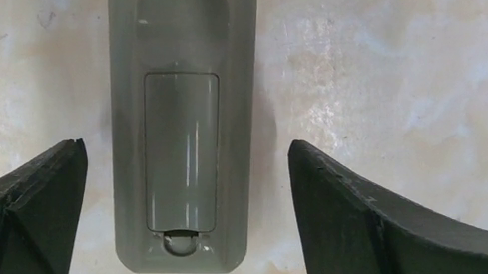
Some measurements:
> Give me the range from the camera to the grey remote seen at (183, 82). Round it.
Maybe 14 cm.
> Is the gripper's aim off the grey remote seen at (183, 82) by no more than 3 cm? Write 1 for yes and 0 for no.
1
